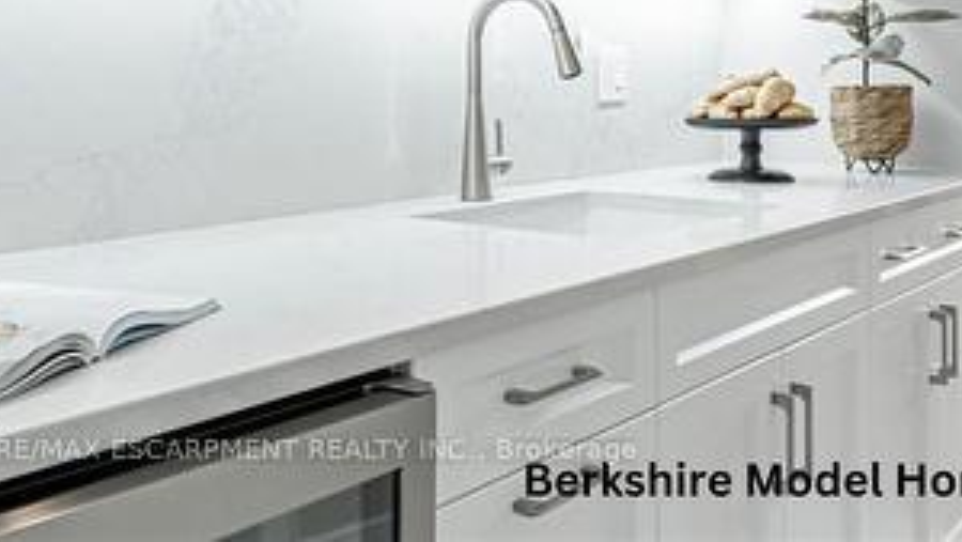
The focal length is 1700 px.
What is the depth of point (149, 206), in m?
2.12
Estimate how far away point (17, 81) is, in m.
1.97
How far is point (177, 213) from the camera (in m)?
2.15
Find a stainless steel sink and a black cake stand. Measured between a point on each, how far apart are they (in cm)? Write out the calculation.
Stainless steel sink: at (598, 213), depth ≈ 273.1 cm
Black cake stand: at (751, 149), depth ≈ 294.9 cm
Offset in the image plane ≈ 31.8 cm
Depth offset = 294.9 - 273.1 = 21.8 cm
Distance = sqrt(offset in the image plane^2 + depth offset^2) = sqrt(31.8^2 + 21.8^2) = 38.6 cm
